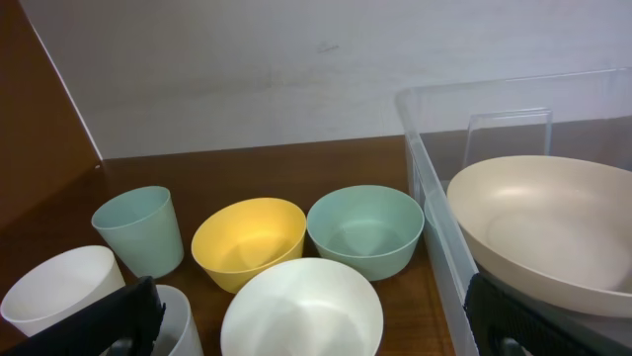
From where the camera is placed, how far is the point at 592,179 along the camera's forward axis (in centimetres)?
34.0

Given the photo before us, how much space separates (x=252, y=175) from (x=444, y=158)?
0.999 feet

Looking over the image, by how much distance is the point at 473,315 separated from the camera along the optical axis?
92 mm

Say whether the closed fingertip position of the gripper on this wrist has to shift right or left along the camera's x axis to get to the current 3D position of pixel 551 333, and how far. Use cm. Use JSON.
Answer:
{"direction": "right", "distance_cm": 4.8}

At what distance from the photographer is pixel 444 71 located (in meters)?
0.549

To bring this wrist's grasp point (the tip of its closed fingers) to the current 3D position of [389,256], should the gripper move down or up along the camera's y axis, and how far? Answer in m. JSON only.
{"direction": "down", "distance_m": 0.035}

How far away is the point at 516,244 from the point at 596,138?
19.0cm

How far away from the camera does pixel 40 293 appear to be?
0.858 feet

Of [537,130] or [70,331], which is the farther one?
[537,130]

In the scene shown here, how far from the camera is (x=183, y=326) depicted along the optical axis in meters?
0.228

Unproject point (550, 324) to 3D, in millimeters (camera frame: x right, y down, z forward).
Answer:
(47, 30, 64)

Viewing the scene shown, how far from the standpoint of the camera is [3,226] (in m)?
0.501

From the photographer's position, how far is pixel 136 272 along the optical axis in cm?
34.7

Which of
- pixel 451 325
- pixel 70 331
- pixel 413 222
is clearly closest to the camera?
pixel 70 331

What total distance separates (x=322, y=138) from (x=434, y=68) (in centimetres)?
23.6

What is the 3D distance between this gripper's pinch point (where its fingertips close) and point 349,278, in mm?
184

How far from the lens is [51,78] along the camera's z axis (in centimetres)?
60.8

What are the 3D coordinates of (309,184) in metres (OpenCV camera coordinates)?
(-0.012, 0.009, 0.495)

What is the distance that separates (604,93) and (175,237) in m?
0.510

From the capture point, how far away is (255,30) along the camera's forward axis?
21.52 inches

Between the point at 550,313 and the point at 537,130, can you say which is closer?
the point at 550,313

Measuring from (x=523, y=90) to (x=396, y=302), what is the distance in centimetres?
28.4

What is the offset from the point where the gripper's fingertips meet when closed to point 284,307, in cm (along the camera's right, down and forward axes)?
(-2.8, 8.0, 18.9)

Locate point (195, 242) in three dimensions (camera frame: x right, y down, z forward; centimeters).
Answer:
(-12.4, 6.5, 32.5)

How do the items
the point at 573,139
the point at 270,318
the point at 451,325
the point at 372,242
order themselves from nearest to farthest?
the point at 451,325
the point at 270,318
the point at 372,242
the point at 573,139

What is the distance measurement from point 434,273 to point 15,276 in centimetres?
49.6
